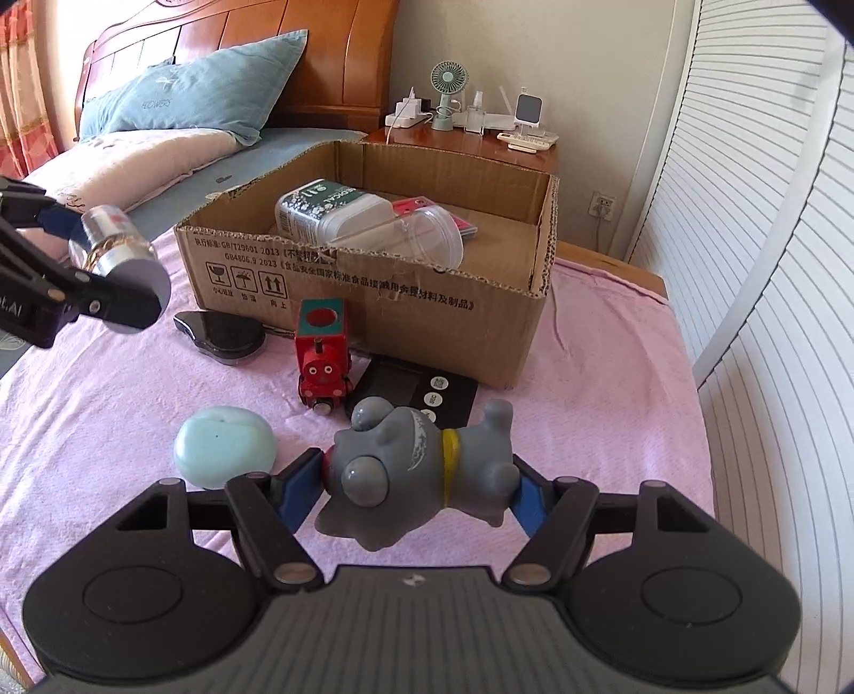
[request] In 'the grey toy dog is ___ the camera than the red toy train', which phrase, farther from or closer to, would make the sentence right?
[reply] closer to
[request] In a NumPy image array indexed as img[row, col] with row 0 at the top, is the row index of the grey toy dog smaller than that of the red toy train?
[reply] no
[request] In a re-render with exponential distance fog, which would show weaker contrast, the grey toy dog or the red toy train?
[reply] the red toy train
